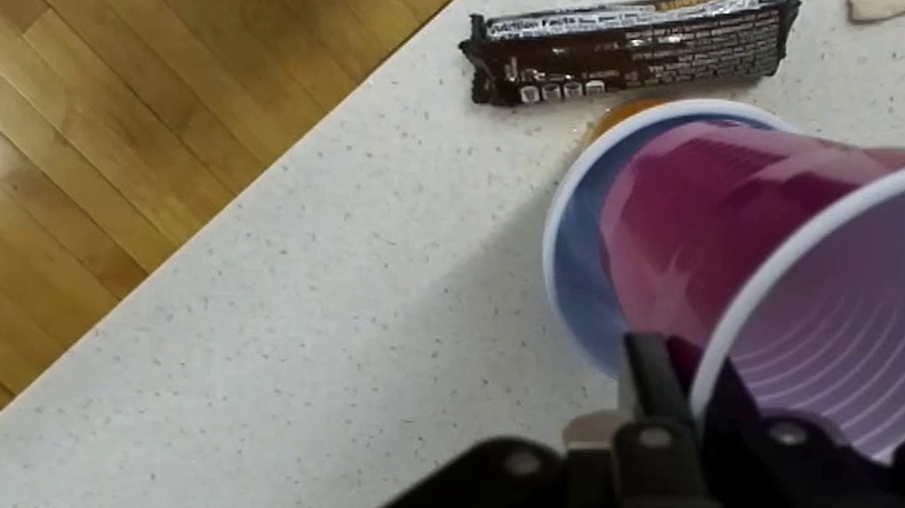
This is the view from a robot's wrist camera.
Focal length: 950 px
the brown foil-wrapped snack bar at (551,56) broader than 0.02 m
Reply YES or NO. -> YES
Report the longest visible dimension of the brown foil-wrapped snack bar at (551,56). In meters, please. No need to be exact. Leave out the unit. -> 0.12
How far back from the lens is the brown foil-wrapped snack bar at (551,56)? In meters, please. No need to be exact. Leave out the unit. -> 0.36
